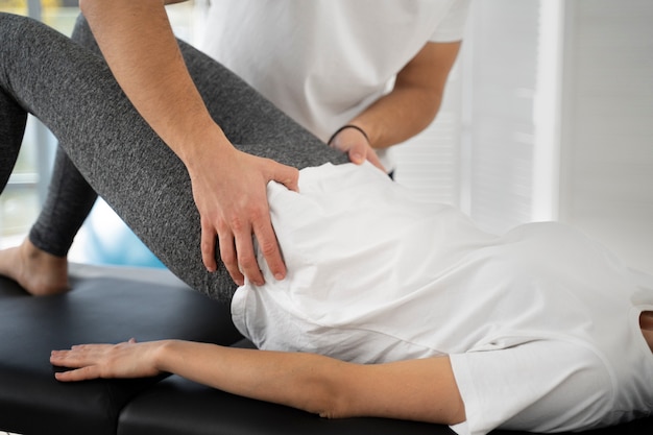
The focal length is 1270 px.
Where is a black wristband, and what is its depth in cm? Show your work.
Pixel: (345, 127)
Opposite edges: (331, 135), (364, 130)
Span in the image = √((364 - 331)² + (135 - 130)²) = 33 px
True span ≈ 5.8 cm
Depth = focal length × true span / span in the image = 1270 × 5.8 / 33 = 223.2 cm
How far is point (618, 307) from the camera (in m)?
1.508
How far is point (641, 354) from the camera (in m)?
1.480
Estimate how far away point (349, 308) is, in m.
1.580
